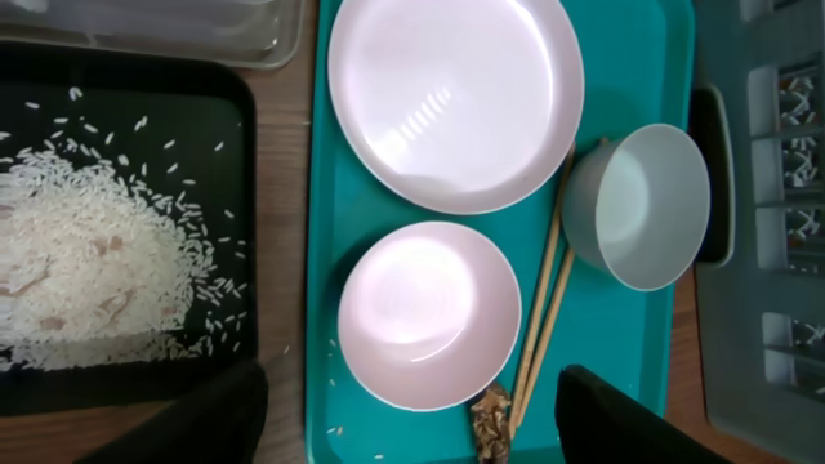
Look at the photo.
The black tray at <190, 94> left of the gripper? yes
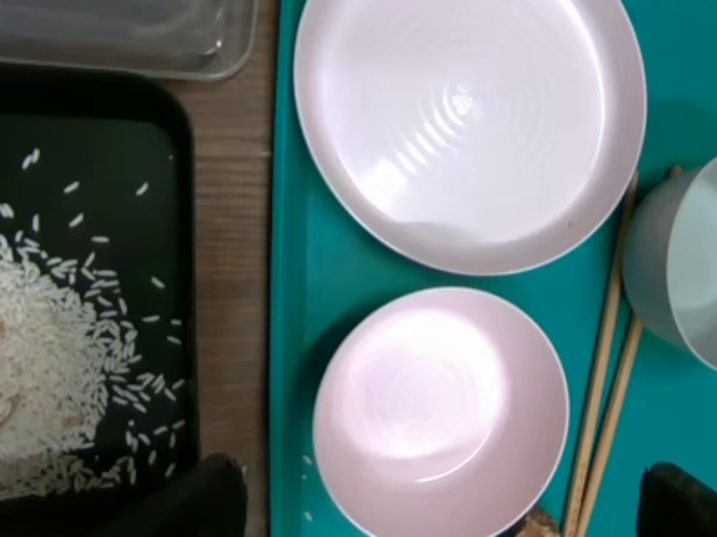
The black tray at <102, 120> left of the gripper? yes
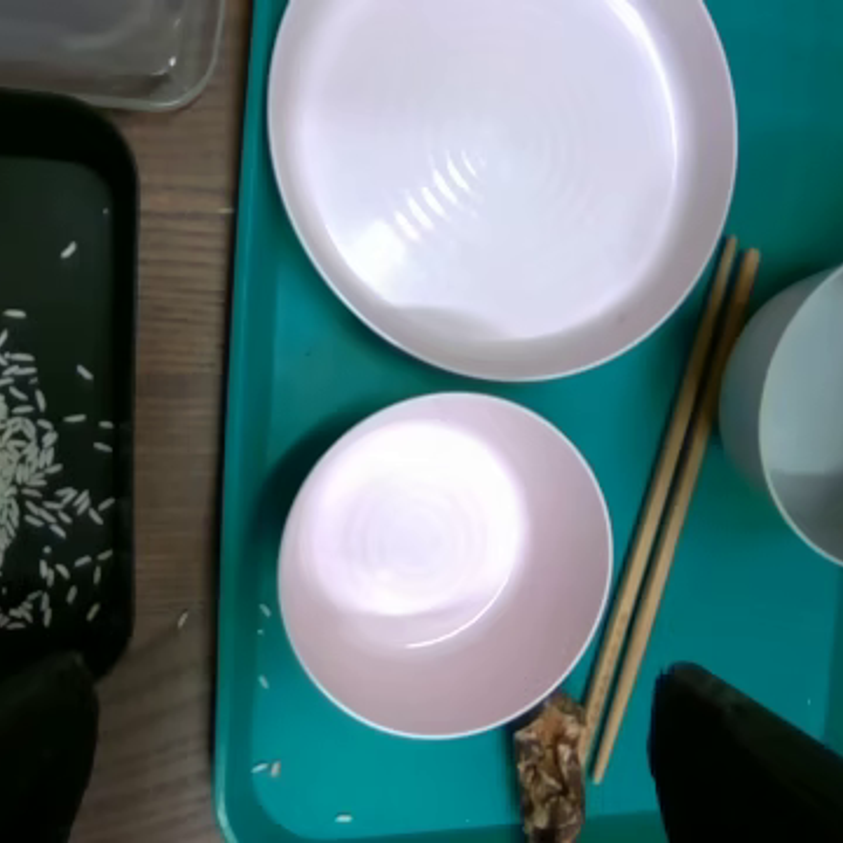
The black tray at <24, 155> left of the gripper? yes
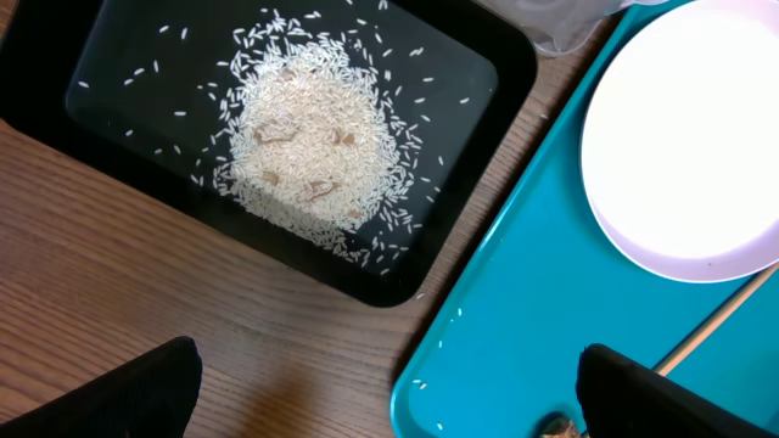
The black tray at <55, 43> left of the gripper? yes
